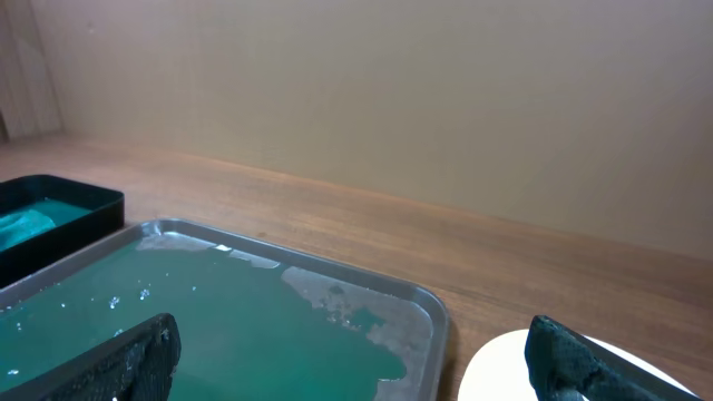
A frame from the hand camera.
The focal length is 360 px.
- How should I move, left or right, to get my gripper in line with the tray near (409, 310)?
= right
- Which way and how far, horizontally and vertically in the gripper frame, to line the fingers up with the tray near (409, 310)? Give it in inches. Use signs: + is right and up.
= 2, -7
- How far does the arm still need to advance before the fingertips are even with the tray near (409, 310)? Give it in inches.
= 9
